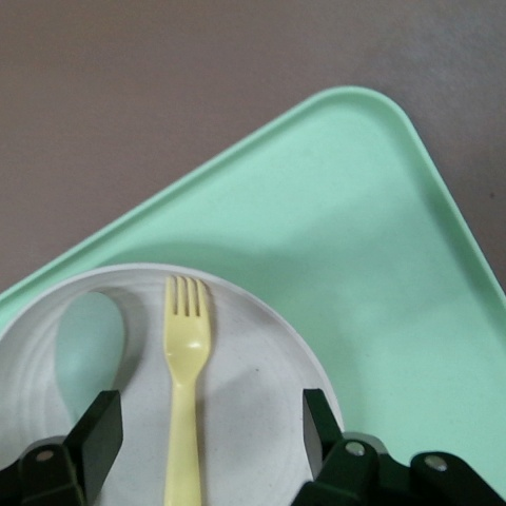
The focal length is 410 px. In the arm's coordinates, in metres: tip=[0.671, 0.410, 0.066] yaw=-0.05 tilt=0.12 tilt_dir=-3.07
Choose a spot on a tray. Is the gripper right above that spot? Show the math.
Tray: pixel (328, 215)
Spot straight below the gripper: (231, 349)
Gap right in the picture ≈ 0.051 m
Gap up in the picture ≈ 0.073 m
Picture right, in the arm's axes = (cos(yaw), sin(yaw)) = (cos(-0.05), sin(-0.05)) = (0.999, -0.050)
Picture up, in the arm's axes = (-sin(yaw), cos(yaw)) = (0.050, 0.999)
Move = gap right * picture right + gap up * picture up = 0.051 * (0.999, -0.050) + 0.073 * (0.050, 0.999) = (0.055, 0.070) m
New position = tip + move = (0.671, 0.410) + (0.055, 0.070) = (0.726, 0.480) m
Length of the move = sqrt(0.055^2 + 0.070^2) = 0.089 m
Lined up (within 0.02 m)? 0.089 >= 0.02, so no
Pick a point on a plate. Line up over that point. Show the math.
Plate: pixel (258, 371)
Spot straight below the gripper: (231, 349)
Gap right in the picture ≈ 0.015 m
Gap up in the picture ≈ -0.012 m
Picture right, in the arm's axes = (cos(yaw), sin(yaw)) = (cos(-0.05), sin(-0.05)) = (0.999, -0.050)
Picture up, in the arm's axes = (-sin(yaw), cos(yaw)) = (0.050, 0.999)
Move = gap right * picture right + gap up * picture up = 0.015 * (0.999, -0.050) + (-0.012) * (0.050, 0.999) = (0.014, -0.013) m
New position = tip + move = (0.671, 0.410) + (0.014, -0.013) = (0.685, 0.397) m
Length of the move = sqrt(0.014^2 + (-0.013)^2) = 0.019 m
Already lined up (within 0.02 m)? 0.019 < 0.02, so yes
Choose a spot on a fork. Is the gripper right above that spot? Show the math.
Fork: pixel (186, 313)
Spot straight below the gripper: (231, 349)
Gap right in the picture ≈ -0.023 m
Gap up in the picture ≈ 0.022 m
Picture right, in the arm's axes = (cos(yaw), sin(yaw)) = (cos(-0.05), sin(-0.05)) = (0.999, -0.050)
Picture up, in the arm's axes = (-sin(yaw), cos(yaw)) = (0.050, 0.999)
Move = gap right * picture right + gap up * picture up = -0.023 * (0.999, -0.050) + 0.022 * (0.050, 0.999) = (-0.022, 0.023) m
New position = tip + move = (0.671, 0.410) + (-0.022, 0.023) = (0.649, 0.433) m
Length of the move = sqrt((-0.022)^2 + 0.023^2) = 0.032 m
Lined up (within 0.02 m)? 0.032 >= 0.02, so no
